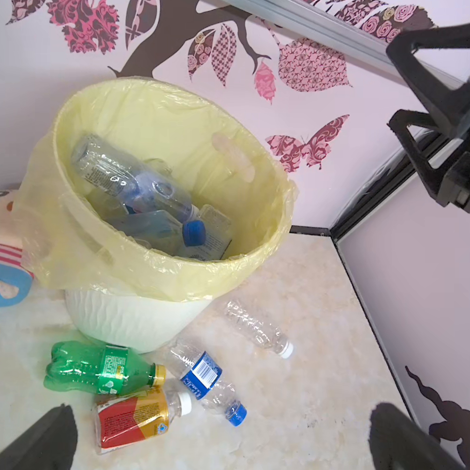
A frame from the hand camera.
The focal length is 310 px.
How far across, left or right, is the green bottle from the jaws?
6.5 inches left

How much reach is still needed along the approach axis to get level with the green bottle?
approximately 9.9 inches

